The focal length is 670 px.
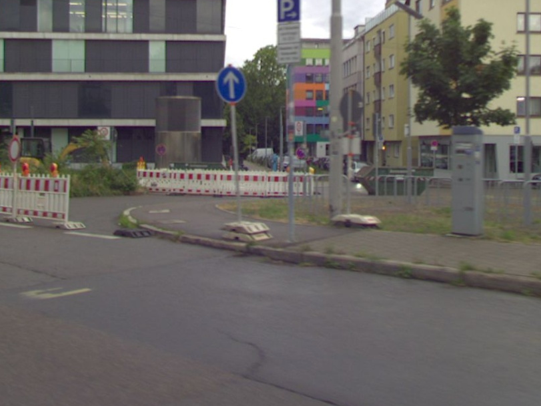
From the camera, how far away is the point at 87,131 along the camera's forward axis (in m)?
54.2

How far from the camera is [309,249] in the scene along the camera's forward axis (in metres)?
10.9

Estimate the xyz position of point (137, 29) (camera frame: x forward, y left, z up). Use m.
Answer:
(55.94, 11.47, 14.45)

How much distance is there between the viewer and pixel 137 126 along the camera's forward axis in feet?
178

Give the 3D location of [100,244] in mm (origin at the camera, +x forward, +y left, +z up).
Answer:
(14381, 3656, -851)

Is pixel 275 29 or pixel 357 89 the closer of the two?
pixel 275 29

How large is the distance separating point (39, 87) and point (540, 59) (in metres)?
38.3

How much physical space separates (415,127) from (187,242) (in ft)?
28.6

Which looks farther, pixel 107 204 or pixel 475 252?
pixel 107 204

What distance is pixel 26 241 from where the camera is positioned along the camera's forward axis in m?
15.2

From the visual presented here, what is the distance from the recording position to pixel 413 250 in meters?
10.6

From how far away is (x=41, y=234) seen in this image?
48.9 ft

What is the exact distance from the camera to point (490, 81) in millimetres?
15988

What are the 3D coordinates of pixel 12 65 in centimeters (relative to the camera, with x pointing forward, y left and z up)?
(5529, 2188, 1135)

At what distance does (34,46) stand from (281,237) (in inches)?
1918

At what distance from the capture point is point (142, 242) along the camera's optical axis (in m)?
13.4

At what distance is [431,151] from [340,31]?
4141cm

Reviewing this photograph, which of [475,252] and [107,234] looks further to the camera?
[107,234]

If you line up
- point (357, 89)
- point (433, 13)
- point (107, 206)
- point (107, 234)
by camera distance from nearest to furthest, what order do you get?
1. point (107, 234)
2. point (107, 206)
3. point (433, 13)
4. point (357, 89)

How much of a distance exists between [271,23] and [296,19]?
0.44m

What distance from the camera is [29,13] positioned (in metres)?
55.2

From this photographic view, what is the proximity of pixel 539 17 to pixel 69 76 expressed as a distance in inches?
1464

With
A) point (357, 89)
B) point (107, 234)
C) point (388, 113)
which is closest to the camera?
point (107, 234)
